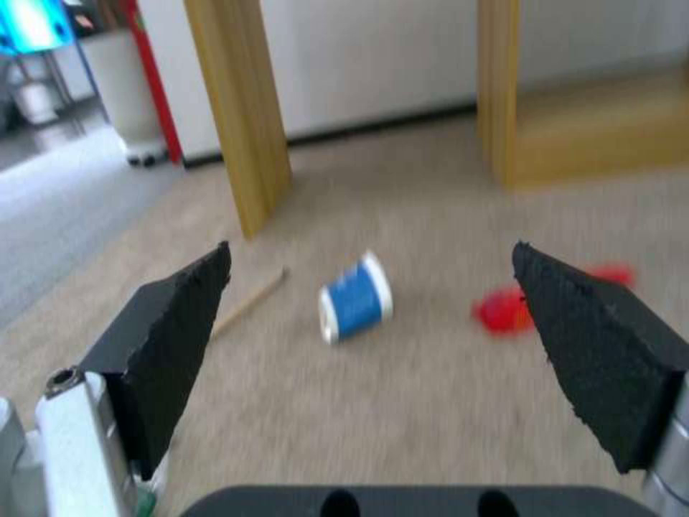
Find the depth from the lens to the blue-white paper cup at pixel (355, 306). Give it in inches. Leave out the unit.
23
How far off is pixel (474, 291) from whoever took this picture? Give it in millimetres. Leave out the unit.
610
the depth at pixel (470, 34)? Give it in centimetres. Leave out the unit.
127
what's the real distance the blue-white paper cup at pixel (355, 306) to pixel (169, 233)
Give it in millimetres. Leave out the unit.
785
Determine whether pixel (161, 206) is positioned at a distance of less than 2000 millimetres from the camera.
Yes
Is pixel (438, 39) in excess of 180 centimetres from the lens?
No
